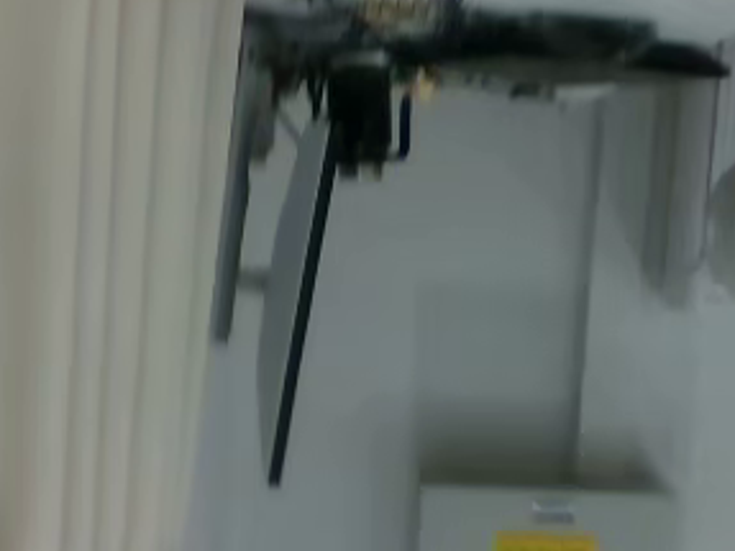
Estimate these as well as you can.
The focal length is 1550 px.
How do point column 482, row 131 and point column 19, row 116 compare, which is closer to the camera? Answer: point column 19, row 116
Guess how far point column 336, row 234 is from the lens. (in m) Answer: 2.13 metres
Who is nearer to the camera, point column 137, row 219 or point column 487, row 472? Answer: point column 137, row 219
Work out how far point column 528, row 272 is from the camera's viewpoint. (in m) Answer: 2.12 metres
